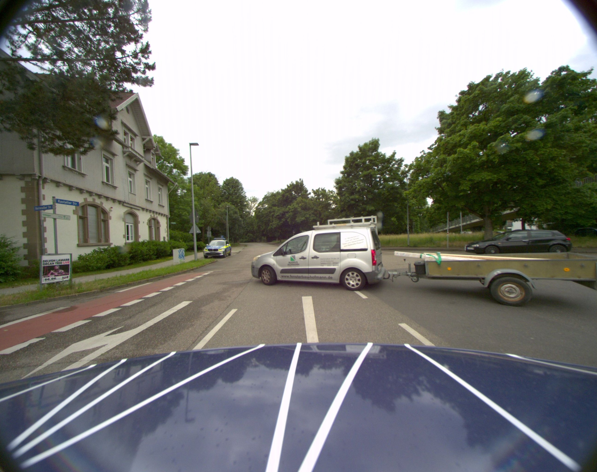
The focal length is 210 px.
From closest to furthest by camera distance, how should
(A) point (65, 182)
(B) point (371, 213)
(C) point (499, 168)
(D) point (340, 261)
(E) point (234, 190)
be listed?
(D) point (340, 261) < (A) point (65, 182) < (C) point (499, 168) < (B) point (371, 213) < (E) point (234, 190)

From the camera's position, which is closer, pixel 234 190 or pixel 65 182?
pixel 65 182

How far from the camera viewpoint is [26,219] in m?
9.64

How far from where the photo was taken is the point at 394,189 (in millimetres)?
20820

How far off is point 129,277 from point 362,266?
1052 cm

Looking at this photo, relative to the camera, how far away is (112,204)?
1525cm

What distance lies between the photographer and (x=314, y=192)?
31972 mm

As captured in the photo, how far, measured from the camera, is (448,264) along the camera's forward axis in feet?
15.8

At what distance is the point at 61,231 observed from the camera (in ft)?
36.3

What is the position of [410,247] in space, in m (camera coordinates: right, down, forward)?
(11.49, 0.91, 21.80)

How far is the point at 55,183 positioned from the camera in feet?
34.9

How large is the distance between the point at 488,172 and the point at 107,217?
2724 centimetres

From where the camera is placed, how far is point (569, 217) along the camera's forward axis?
568 inches

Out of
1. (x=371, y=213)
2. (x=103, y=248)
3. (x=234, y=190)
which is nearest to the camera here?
(x=103, y=248)

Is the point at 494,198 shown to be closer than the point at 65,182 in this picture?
No

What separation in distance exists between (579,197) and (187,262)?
1086 inches

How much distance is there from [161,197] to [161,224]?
3.16m

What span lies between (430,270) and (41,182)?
16699mm

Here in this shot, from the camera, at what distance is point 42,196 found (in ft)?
33.3

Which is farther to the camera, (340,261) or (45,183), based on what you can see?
(45,183)

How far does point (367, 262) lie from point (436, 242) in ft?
64.3

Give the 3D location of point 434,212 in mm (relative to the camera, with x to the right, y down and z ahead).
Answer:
(14362, -2759, 22284)

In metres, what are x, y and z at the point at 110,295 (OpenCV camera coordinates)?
(-6.39, 1.94, 7.10)
